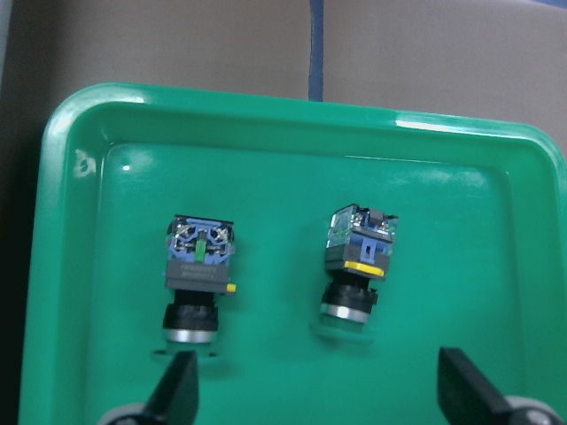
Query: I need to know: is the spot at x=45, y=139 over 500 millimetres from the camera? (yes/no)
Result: no
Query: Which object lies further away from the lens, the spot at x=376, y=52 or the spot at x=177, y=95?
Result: the spot at x=376, y=52
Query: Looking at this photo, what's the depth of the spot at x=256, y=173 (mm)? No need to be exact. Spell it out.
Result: two hundred sixty-two millimetres
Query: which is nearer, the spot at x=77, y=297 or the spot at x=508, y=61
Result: the spot at x=77, y=297
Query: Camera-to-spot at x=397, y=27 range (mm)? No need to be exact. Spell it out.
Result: three hundred three millimetres
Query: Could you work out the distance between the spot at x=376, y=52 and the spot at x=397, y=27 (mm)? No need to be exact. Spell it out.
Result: twenty-eight millimetres
